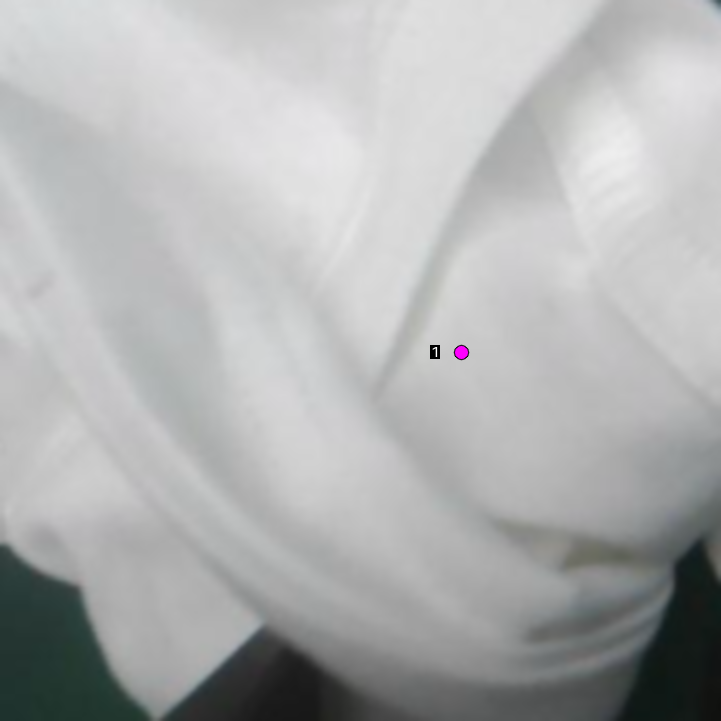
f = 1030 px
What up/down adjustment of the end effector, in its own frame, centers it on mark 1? 4.0 cm up in the tool frame.
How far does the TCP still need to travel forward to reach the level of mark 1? Roughly 0.9 cm.
